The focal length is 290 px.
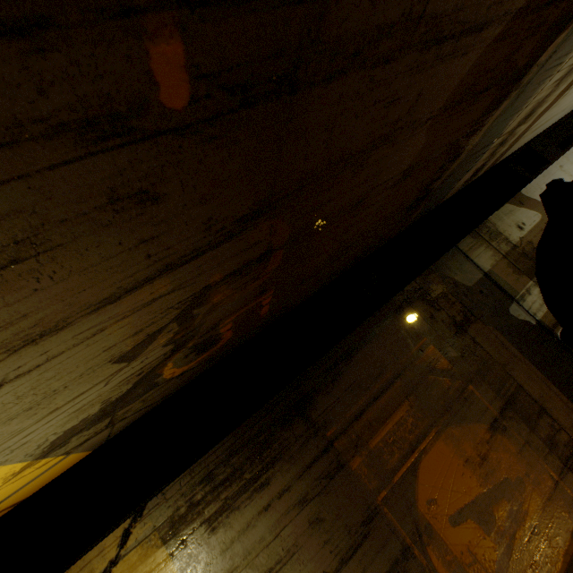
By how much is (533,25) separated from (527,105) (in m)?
1.55

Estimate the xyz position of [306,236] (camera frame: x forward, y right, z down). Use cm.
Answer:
(142, 10, -25)

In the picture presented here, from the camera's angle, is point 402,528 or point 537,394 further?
point 537,394

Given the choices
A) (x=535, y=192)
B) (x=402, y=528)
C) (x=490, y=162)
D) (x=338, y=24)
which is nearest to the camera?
(x=338, y=24)

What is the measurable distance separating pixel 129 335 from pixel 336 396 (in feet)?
6.54

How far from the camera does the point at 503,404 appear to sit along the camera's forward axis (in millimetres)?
2756

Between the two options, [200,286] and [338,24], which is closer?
[338,24]

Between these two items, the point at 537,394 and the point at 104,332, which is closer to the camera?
the point at 104,332

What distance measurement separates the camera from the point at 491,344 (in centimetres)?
302

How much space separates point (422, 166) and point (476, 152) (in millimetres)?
1207

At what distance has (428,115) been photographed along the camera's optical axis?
1243 mm

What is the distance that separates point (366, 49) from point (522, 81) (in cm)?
176

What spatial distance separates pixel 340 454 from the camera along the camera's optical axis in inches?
92.9

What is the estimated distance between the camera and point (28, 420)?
1037 mm

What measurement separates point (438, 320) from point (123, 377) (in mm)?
2939

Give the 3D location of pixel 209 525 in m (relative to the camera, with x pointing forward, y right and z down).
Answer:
(2.04, -0.55, 1.70)

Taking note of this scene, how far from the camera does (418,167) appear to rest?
5.73 ft

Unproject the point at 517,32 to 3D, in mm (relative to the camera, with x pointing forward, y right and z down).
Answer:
(1177, 951, -1043)

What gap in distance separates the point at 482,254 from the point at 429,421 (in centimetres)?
220

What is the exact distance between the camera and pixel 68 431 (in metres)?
1.38

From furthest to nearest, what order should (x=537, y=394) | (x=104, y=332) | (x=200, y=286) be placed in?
(x=537, y=394), (x=200, y=286), (x=104, y=332)

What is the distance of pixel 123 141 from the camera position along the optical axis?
0.49m

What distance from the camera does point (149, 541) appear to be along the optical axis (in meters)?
1.96
